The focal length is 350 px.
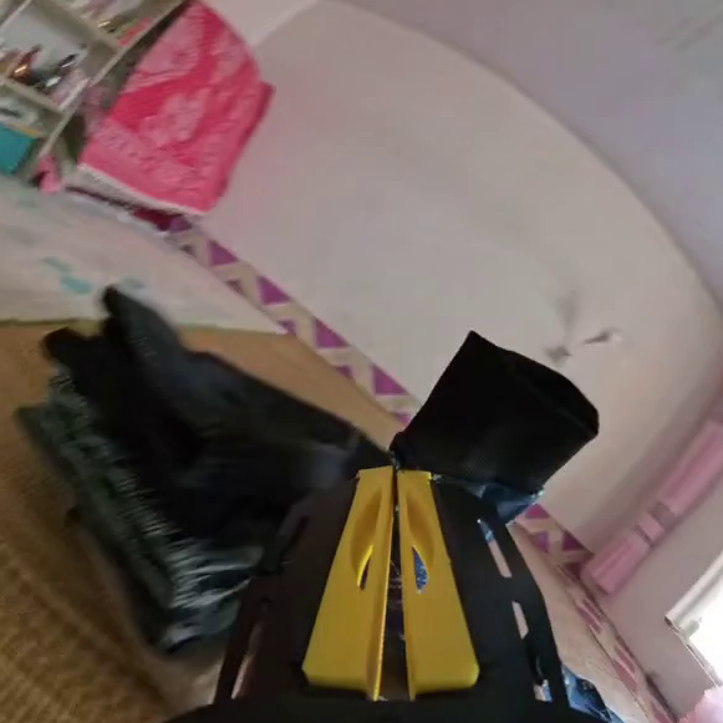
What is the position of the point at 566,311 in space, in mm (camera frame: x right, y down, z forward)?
(1149, -345, 1845)

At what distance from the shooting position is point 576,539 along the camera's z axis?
74.26 inches

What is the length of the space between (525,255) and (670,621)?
87.14 inches

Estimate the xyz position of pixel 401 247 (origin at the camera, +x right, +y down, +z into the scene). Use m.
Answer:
(0.200, -0.621, 1.894)

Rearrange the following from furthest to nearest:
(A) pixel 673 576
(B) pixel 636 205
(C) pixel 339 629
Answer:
(B) pixel 636 205
(A) pixel 673 576
(C) pixel 339 629

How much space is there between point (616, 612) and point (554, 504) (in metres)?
0.824

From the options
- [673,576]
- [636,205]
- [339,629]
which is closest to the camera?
[339,629]

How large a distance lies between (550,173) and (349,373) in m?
1.668

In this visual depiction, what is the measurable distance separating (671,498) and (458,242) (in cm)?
199.9

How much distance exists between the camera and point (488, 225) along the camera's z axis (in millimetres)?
1854

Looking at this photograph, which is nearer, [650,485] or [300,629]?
[300,629]

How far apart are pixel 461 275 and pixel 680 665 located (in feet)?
7.874

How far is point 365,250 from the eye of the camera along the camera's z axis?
1.907m

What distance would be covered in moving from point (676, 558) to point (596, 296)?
65.20 inches

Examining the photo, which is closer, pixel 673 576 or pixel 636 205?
pixel 673 576

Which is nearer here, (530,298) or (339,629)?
(339,629)

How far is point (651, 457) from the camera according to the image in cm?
181.2

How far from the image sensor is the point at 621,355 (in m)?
1.822

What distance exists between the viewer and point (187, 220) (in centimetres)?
184.6

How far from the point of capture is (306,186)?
6.261 ft

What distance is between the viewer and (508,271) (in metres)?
1.861

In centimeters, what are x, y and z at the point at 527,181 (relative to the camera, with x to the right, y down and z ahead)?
(88.9, -109.1, 182.1)

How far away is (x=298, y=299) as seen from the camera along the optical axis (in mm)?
1939
